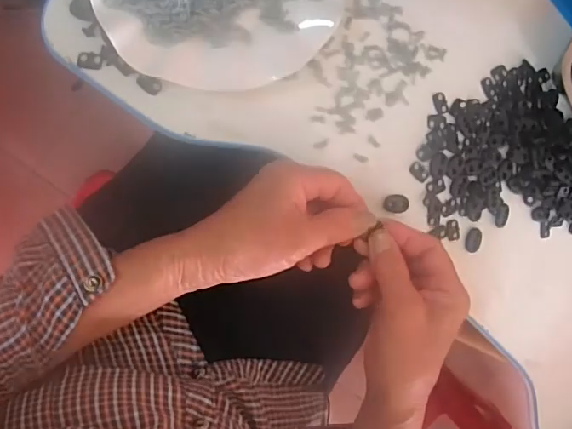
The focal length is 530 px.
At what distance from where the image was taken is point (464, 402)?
1.15 meters

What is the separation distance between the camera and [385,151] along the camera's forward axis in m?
0.43

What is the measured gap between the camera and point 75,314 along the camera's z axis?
32.1 cm

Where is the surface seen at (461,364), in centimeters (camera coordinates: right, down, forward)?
(48.4, 38.9, 132.0)

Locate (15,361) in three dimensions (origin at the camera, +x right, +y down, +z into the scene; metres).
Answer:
(-0.183, 0.098, 0.311)

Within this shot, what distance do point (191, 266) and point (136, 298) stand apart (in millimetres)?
44

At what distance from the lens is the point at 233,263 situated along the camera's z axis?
1.089ft

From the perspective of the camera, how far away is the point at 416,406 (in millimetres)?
351

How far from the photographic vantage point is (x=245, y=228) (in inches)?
12.93

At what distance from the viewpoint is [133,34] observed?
0.35 meters

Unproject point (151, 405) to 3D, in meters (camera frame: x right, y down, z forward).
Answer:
(-0.090, 0.130, 0.330)

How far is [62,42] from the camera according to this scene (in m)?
0.35

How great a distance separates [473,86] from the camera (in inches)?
17.31
